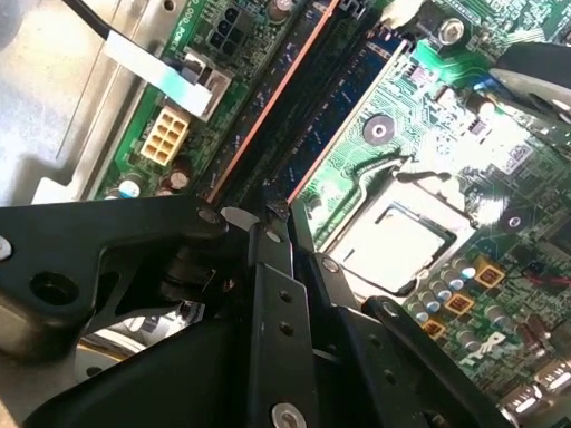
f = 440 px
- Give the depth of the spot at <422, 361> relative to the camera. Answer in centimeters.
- It's roughly 10.2 centimeters from the lens.
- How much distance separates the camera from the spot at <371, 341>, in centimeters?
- Roughly 9.2 centimeters from the viewpoint.
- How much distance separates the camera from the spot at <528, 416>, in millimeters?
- That's 243 millimeters.
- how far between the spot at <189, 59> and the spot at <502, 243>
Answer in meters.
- It's about 0.151 meters.
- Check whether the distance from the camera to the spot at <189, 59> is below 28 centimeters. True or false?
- true
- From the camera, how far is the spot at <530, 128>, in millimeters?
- I'd estimate 173 millimeters.
